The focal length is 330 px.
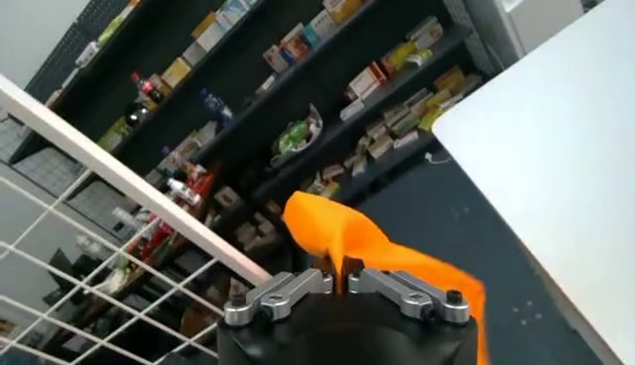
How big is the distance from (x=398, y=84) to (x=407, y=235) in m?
0.755

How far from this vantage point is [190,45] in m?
1.649

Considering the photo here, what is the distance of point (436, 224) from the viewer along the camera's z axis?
1605 millimetres

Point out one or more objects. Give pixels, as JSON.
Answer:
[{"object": "orange T-shirt", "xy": [342, 233]}]

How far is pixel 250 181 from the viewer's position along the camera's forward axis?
193.0 cm

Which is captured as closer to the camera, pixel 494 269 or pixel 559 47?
pixel 559 47

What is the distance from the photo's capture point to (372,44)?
171.1 cm

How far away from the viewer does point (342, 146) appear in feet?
6.660

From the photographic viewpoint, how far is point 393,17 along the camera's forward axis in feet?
5.398

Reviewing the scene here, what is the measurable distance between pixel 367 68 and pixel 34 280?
95.08 inches

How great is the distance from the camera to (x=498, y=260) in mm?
1310

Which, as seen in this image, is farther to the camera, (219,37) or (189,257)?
(189,257)

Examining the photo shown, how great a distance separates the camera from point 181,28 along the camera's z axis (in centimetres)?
159.7

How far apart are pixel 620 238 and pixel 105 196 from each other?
2.419 m

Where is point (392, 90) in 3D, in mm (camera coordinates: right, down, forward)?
(351, -461, 1588)

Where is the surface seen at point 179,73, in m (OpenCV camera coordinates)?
(-0.685, -0.540, 1.571)

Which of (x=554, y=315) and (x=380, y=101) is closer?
(x=554, y=315)

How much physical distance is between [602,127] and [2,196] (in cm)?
261.6
